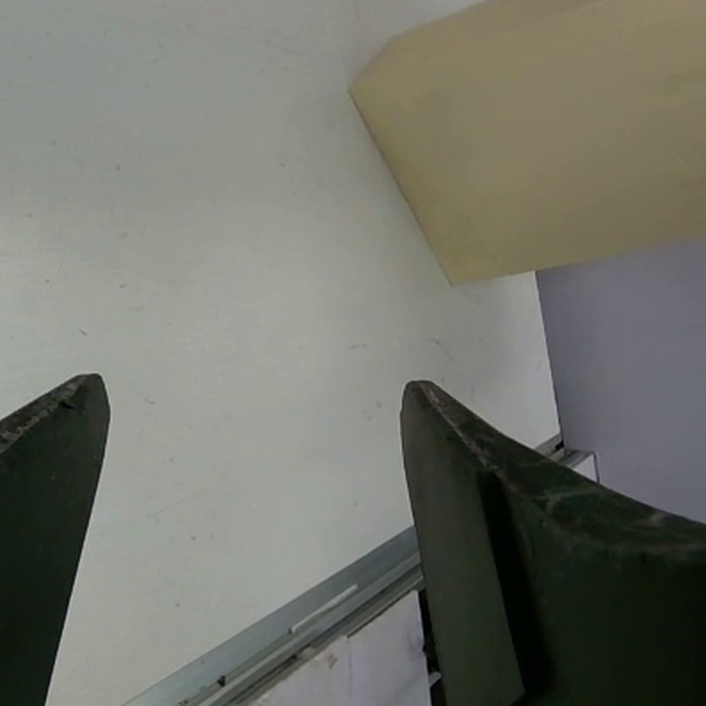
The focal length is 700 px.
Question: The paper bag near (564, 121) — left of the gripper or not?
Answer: no

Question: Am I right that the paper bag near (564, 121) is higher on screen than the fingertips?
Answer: yes

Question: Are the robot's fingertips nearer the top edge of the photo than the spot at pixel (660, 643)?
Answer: yes

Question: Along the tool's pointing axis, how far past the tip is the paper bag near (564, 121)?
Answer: 32.7 centimeters

